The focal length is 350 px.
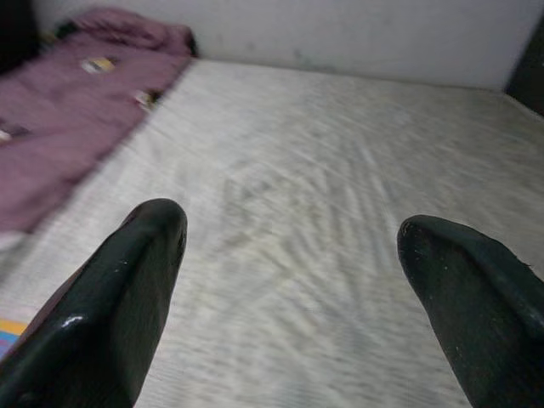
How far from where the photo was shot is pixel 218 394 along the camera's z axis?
14.69 inches

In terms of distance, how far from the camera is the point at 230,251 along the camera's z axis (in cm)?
54.8

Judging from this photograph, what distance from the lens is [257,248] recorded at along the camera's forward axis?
55.9cm

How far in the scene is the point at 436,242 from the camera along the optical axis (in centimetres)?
8.4

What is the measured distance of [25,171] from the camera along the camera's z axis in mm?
625

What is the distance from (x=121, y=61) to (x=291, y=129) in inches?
25.19

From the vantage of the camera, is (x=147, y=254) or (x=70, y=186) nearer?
(x=147, y=254)

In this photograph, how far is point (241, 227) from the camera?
0.60 meters

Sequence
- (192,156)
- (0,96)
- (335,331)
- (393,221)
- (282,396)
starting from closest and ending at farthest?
(282,396) → (335,331) → (393,221) → (192,156) → (0,96)

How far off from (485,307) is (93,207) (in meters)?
0.64

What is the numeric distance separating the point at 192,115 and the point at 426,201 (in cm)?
62.4

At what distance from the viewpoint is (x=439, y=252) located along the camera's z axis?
0.08 meters

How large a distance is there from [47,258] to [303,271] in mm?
376

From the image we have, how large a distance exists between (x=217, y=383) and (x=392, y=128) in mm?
852

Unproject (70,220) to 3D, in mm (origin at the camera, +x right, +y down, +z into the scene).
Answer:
(-335, 29, 563)

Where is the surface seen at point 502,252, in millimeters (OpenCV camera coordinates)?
(48, 10, 71)

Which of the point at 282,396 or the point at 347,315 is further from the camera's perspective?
the point at 347,315

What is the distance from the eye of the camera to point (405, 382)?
0.40m

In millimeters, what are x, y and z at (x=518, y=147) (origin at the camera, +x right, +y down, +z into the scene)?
(717, -163, 1002)

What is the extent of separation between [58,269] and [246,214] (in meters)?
0.30

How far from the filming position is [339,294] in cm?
49.9

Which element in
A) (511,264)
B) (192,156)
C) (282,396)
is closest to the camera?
(511,264)

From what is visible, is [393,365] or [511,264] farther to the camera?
[393,365]
